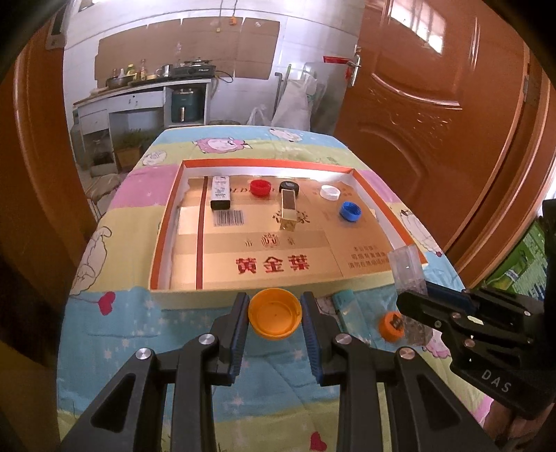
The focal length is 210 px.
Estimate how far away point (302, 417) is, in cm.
12.2
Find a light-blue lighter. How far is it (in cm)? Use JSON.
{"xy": [346, 308], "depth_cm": 18.7}
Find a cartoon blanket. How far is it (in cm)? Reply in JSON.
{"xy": [122, 330], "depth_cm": 13.8}
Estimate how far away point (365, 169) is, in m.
0.467
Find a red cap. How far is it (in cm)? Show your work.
Location: (261, 188)
Opposite edges: (249, 186), (270, 189)
Size in pixels = sqrt((270 - 249)^2 + (189 - 186)^2) = 21 px
Physical size: about 3.0 cm
Distance from the camera = focal length * physical size / size in pixels = 210 * 3.0 / 21 = 30.0 cm
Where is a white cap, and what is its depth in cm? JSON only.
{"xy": [330, 192], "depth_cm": 31.5}
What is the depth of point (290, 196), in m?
0.269
